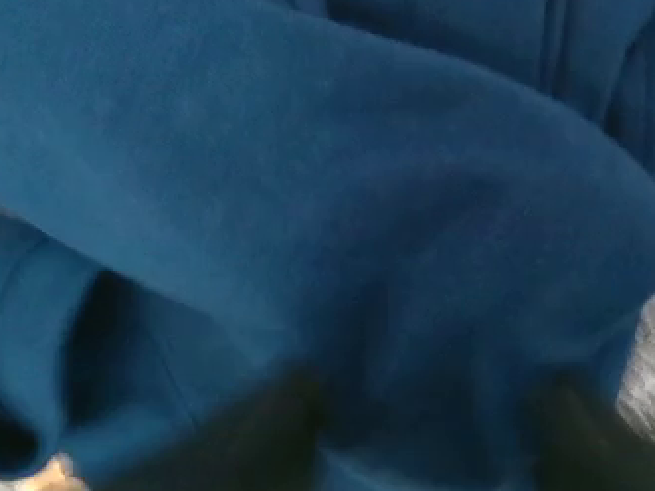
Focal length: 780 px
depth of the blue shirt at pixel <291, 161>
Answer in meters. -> 0.120
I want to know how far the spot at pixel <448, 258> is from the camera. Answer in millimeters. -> 117
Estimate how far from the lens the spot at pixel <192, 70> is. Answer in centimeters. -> 12.6
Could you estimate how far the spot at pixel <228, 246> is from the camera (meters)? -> 0.125
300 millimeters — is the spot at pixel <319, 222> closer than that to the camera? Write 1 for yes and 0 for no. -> 1
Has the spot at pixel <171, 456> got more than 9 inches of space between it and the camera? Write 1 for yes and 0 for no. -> 0
